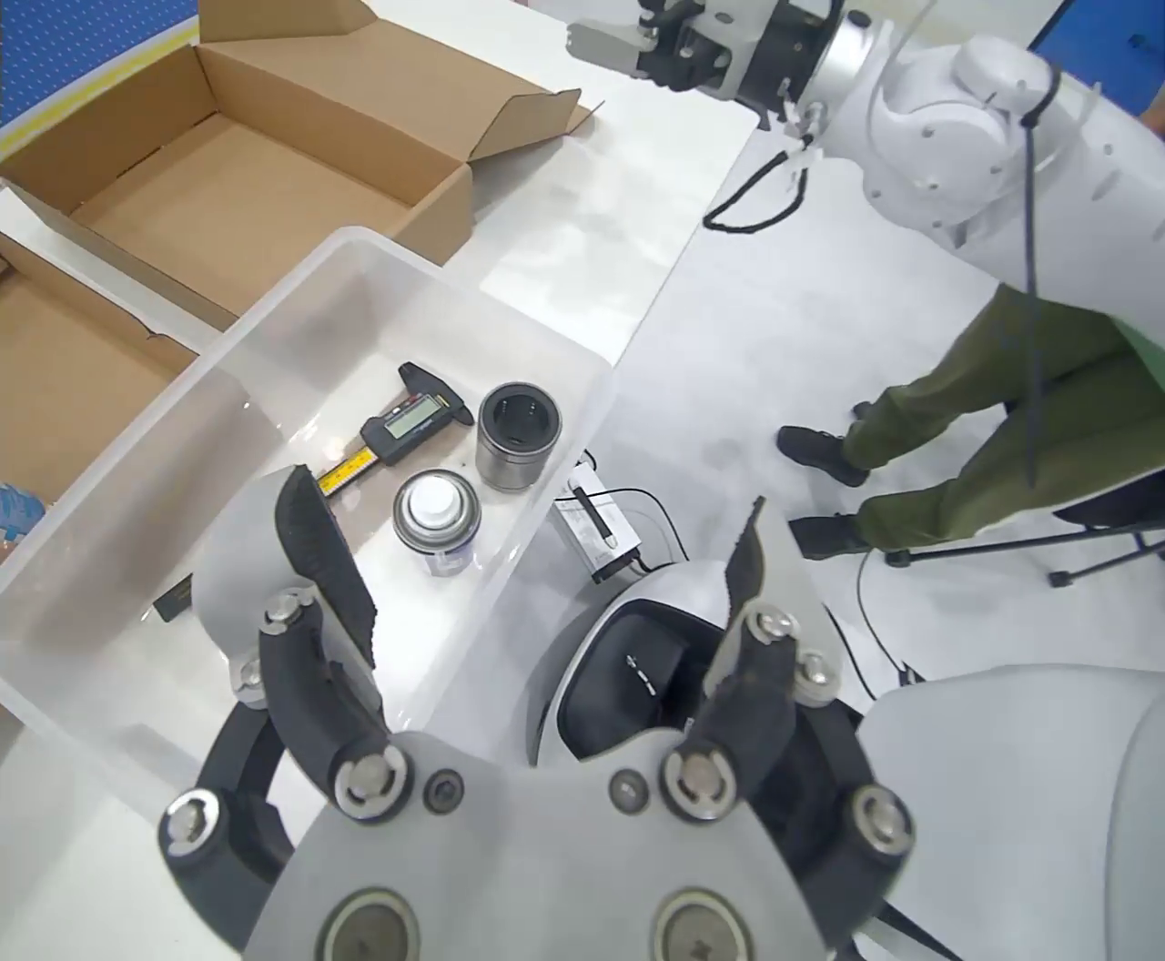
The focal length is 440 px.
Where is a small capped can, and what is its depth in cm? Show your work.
Location: (435, 520)
Edge pixels: (410, 547), (473, 490)
Size in the image = √((473 - 410)² + (547 - 490)²) = 85 px
Physical size ≈ 4.1 cm
Depth = focal length × physical size / size in the image = 440 × 4.1 / 85 = 21.2 cm
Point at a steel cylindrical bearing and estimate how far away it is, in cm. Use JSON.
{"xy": [517, 440], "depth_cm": 28.5}
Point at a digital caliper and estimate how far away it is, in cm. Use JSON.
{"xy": [401, 434], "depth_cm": 30.8}
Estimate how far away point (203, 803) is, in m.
0.065
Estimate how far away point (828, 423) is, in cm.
133.7
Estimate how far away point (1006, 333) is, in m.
0.685
